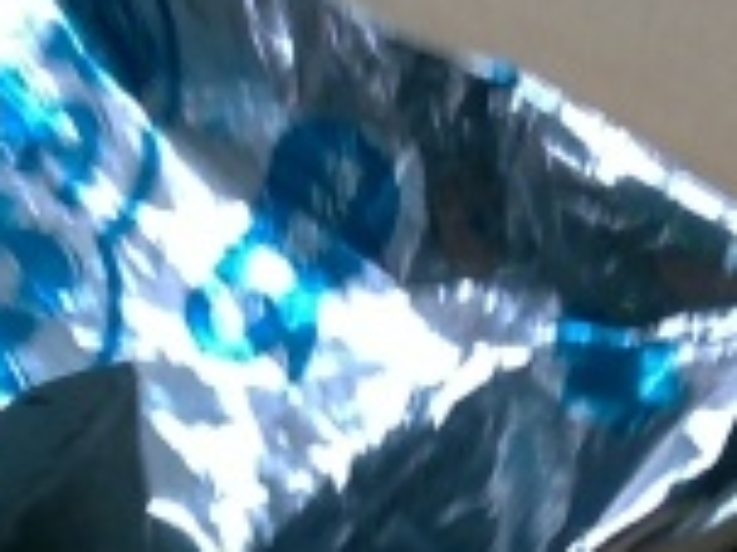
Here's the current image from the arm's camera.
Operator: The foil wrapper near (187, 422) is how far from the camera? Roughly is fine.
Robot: Roughly 0.12 metres
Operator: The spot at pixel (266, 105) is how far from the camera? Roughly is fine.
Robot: Roughly 0.13 metres
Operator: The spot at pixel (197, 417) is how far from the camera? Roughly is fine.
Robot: Roughly 0.12 metres
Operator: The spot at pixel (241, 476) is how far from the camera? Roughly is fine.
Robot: Roughly 0.11 metres
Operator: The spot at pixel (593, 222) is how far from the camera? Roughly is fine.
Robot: Roughly 0.11 metres
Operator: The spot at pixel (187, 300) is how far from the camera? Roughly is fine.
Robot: Roughly 0.12 metres
